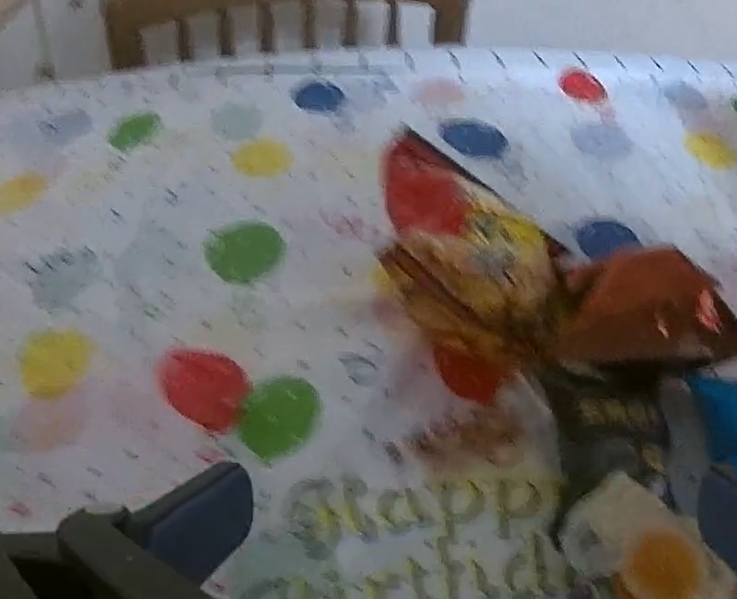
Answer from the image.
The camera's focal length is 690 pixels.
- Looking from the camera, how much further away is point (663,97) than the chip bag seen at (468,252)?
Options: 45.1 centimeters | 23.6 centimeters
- 23.6 centimeters
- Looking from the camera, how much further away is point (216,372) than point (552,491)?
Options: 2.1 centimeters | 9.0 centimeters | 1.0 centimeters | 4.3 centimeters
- 4.3 centimeters
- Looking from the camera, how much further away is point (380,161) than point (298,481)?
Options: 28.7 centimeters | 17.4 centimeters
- 17.4 centimeters
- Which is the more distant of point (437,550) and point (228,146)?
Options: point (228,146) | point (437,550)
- point (228,146)
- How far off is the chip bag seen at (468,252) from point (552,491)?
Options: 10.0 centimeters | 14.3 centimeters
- 10.0 centimeters
